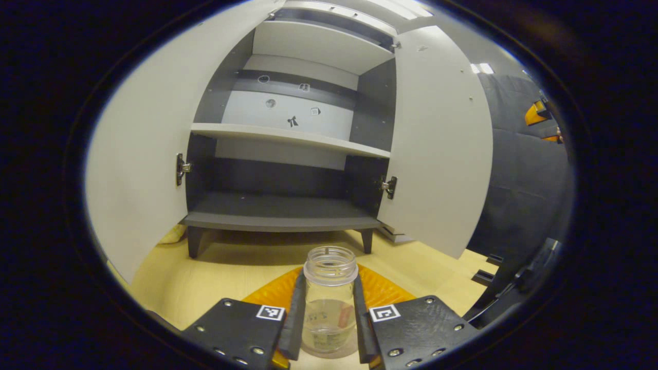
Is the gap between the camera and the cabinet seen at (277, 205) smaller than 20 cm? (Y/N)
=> N
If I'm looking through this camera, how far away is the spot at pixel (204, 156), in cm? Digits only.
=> 33.8
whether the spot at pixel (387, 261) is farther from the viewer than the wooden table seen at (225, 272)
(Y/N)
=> Y
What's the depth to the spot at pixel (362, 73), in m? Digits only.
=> 0.555
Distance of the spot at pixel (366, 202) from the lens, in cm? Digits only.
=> 47.6
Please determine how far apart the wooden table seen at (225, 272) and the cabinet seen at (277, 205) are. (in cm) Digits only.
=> 23.5
